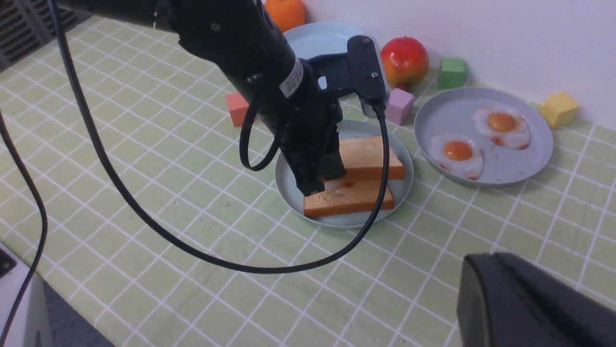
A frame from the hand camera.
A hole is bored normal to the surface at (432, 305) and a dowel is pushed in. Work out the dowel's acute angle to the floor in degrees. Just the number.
90

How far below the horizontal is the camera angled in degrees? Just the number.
51

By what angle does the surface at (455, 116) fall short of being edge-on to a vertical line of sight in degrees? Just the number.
89

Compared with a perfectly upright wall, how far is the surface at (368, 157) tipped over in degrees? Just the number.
90

